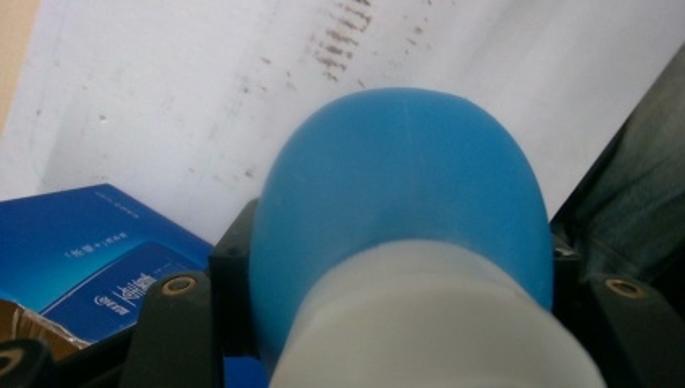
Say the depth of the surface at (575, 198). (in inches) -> Approx. 18.3 in.
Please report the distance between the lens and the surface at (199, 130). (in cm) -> Approx. 32.8 cm.
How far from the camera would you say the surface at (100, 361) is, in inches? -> Approx. 2.9 in.
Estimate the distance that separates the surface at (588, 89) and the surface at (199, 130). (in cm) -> Approx. 33.9 cm.
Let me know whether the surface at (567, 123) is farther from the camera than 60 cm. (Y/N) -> N.
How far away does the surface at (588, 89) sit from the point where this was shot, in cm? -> Approx. 28.3 cm.
